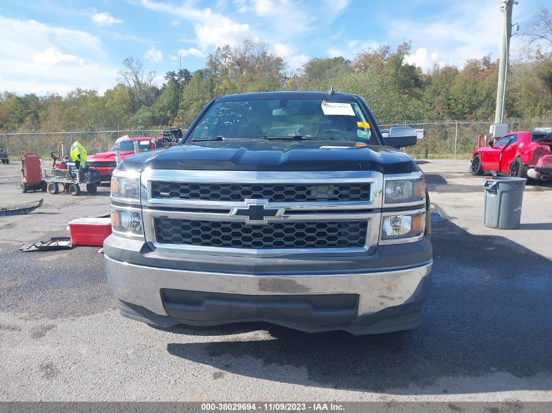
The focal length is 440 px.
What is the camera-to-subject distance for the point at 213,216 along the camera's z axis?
104 inches

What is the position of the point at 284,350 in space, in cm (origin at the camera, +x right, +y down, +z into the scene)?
(6, 106, 322)

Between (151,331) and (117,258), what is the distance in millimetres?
1040

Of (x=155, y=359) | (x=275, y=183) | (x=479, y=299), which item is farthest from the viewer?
(x=479, y=299)

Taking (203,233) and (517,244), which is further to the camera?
(517,244)

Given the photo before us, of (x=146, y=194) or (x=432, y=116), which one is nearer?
(x=146, y=194)

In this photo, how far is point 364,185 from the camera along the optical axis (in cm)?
262

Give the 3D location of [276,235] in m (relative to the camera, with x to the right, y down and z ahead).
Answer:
(0.00, 0.17, 2.65)

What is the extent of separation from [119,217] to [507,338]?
9.86 feet

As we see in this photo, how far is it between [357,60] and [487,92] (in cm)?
1699

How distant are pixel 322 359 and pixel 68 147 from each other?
118ft

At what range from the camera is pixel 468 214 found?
28.9ft

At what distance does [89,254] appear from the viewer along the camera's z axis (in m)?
5.96

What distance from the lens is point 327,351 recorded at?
10.4 feet

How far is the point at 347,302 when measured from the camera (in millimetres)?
2592

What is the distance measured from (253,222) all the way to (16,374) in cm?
194

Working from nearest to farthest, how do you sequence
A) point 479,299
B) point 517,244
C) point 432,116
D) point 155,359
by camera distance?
point 155,359 → point 479,299 → point 517,244 → point 432,116

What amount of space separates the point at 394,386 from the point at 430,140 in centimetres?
2697

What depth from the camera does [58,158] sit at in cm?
1444

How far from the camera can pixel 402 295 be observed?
263 centimetres

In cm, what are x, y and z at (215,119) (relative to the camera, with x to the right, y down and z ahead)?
(-60, -87, 439)

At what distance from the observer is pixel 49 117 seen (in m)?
57.6

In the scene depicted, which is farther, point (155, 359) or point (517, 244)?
point (517, 244)
